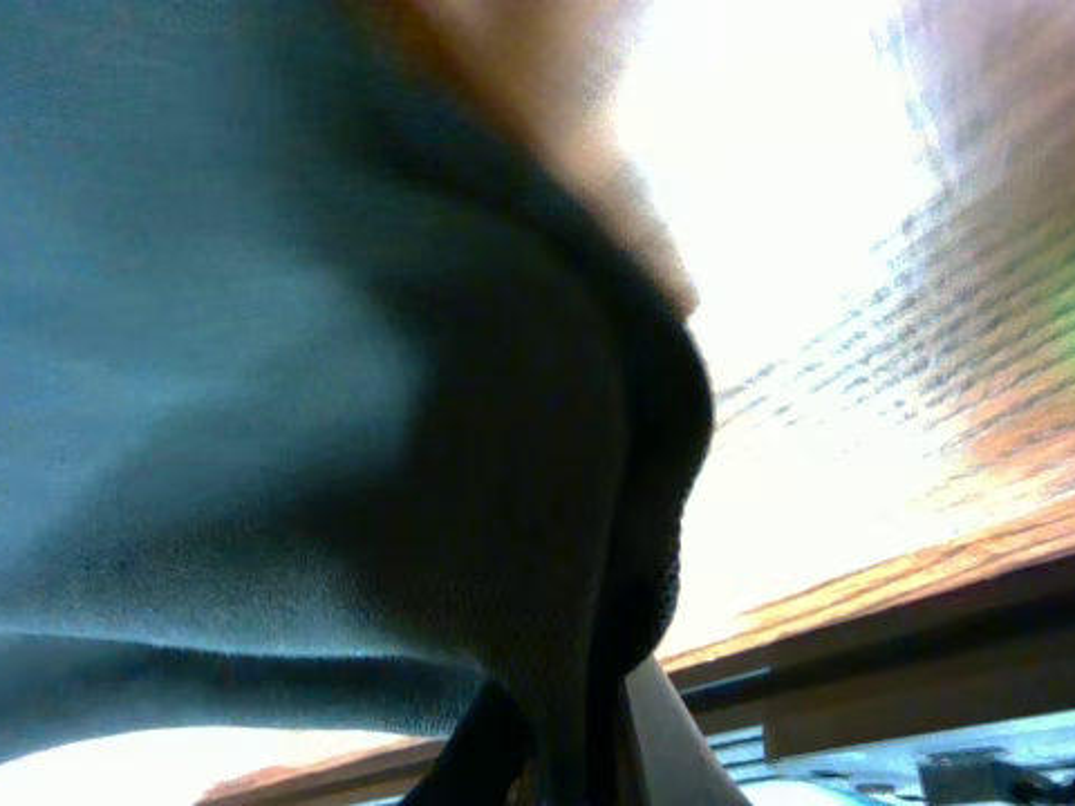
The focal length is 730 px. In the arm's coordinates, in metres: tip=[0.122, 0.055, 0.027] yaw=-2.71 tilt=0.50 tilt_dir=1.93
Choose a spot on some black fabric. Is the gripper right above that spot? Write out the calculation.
Black fabric: pixel (292, 404)
Going straight down, the gripper lands at: (585, 445)
Gap right in the image: about -0.044 m
Gap up in the image: about 0.010 m
Image right, in the arm's axes = (cos(yaw), sin(yaw)) = (cos(-2.71), sin(-2.71)) = (-0.908, -0.418)
Image up, in the arm's axes = (-sin(yaw), cos(yaw)) = (0.418, -0.908)
Move = gap right * image right + gap up * image up = -0.044 * (-0.908, -0.418) + 0.010 * (0.418, -0.908) = (0.044, 0.009) m
New position = tip + move = (0.122, 0.055) + (0.044, 0.009) = (0.166, 0.064) m
Length of the move = sqrt(0.044^2 + 0.009^2) = 0.045 m
Lined up (within 0.02 m)? 0.045 >= 0.02, so no
